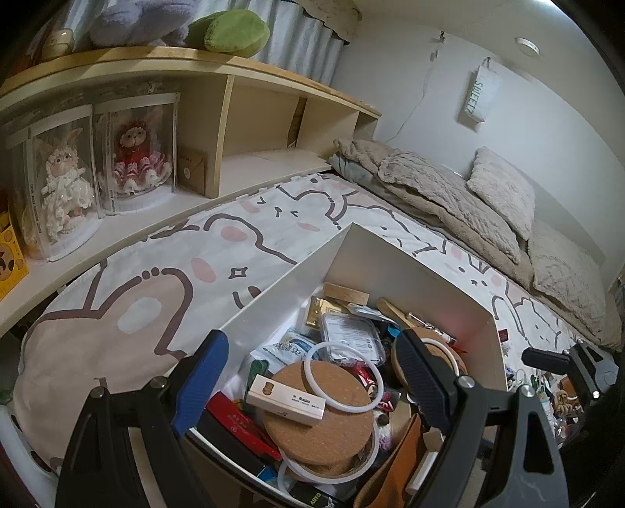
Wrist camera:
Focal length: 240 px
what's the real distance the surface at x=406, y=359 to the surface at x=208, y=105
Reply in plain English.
It comes to 46.2 centimeters.
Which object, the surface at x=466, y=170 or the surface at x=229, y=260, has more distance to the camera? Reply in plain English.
The surface at x=466, y=170, I'd say.
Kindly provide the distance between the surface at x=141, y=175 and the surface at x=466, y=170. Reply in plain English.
Roughly 132.6 centimeters in a straight line.
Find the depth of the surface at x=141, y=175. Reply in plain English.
34.3 centimeters from the camera.
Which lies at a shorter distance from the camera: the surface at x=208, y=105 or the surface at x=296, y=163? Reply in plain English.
The surface at x=208, y=105 sits closer.
